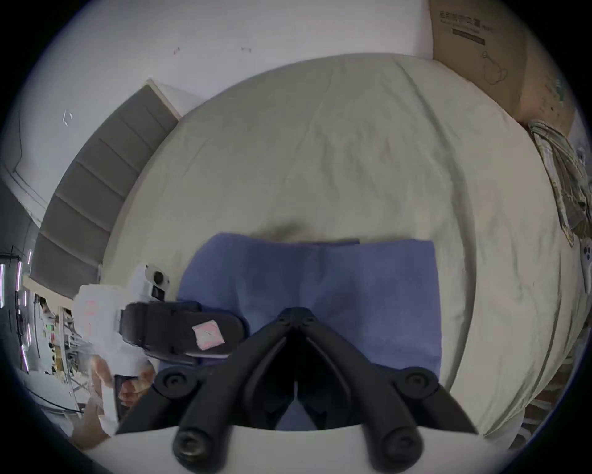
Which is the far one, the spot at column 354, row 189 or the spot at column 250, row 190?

spot at column 250, row 190

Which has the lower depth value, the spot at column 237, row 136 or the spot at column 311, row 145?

spot at column 311, row 145

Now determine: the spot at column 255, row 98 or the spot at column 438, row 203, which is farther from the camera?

spot at column 255, row 98

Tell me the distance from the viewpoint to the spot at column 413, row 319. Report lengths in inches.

4.3

